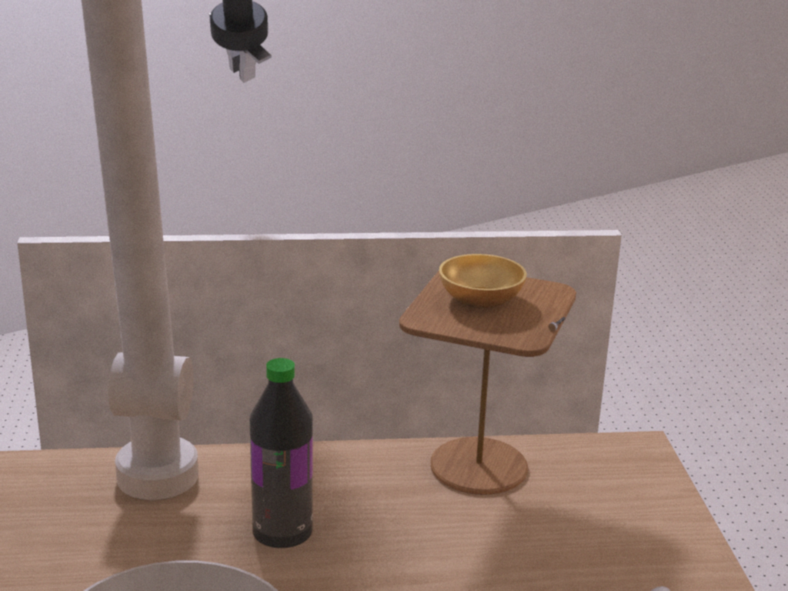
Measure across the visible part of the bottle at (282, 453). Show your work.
Actual size ~ 6.5 cm
Edge pixels: (250, 453), (312, 453)
Size in pixels = 312 - 250 = 62 px
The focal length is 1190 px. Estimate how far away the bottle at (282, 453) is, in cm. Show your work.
Distance = focal length * actual size / size in pixels = 1190 * 6.5 / 62 = 124.8 cm
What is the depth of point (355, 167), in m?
4.062
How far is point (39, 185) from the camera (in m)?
3.456
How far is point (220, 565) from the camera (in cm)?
120.8
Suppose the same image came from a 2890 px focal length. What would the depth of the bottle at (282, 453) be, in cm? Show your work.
Distance = focal length * actual size / size in pixels = 2890 * 6.5 / 62 = 303.0 cm
